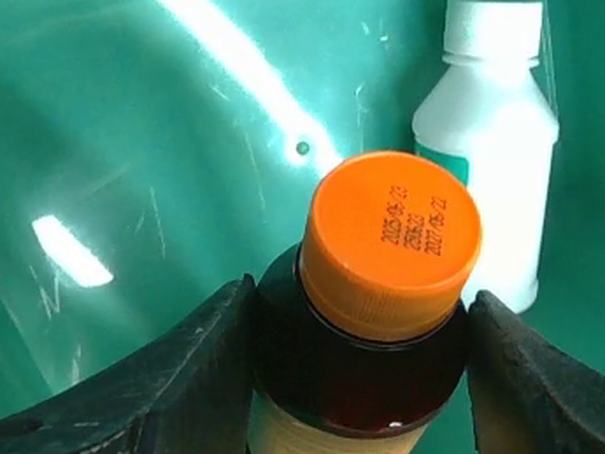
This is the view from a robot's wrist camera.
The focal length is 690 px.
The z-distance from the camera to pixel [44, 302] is 22 centimeters.
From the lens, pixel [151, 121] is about 21 centimeters away.
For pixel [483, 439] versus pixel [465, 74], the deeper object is pixel [465, 74].
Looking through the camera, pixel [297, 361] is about 12 centimeters away.
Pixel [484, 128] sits 20 centimeters from the camera.
